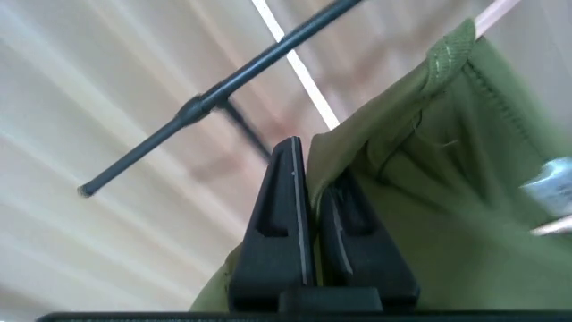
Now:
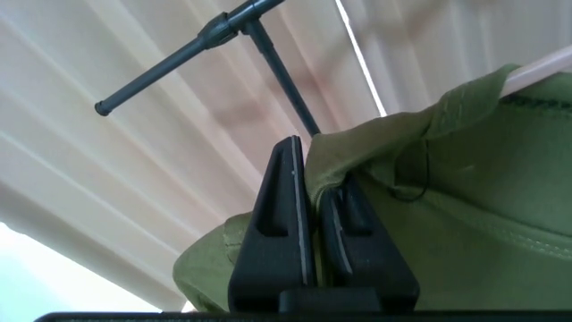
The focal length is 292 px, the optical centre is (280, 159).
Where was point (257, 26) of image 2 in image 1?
[227, 104]
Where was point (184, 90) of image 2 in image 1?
[160, 154]
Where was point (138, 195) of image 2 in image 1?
[120, 260]
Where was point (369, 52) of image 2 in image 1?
[329, 98]
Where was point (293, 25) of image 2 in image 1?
[257, 85]
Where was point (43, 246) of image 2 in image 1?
out of view
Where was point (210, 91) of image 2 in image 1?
[185, 151]
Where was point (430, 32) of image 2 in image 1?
[377, 77]
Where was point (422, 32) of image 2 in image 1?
[370, 78]
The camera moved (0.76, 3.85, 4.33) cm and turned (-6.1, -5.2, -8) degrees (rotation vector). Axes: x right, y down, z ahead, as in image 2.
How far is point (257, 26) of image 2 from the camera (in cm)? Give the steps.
In image 1: (227, 104)
Lens distortion: small
Without the rotation = (227, 104) rotated by (6.1, 5.2, 8) degrees = (263, 67)
Parallax in y = 67 − 26 = 41 px
Pixels from centre = 67 − 159 = -92 px
Depth = (focal length × move down − pixels from centre × move ahead) / parallax = (292 × 3.85 − (-92) × 4.33) / 41 = (1124.2 − (-398.36)) / 41 = 1522.56 / 41 = 37.1 cm
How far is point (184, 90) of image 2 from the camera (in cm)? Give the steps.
In image 1: (160, 154)
Lens distortion: small
Without the rotation = (160, 154) rotated by (6.1, 5.2, 8) degrees = (193, 109)
Parallax in y = 109 − 90 = 19 px
Pixels from centre = 109 − 159 = -50 px
Depth = (focal length × move down − pixels from centre × move ahead) / parallax = (292 × 3.85 − (-50) × 4.33) / 19 = (1124.2 − (-216.5)) / 19 = 1340.7 / 19 = 70.6 cm
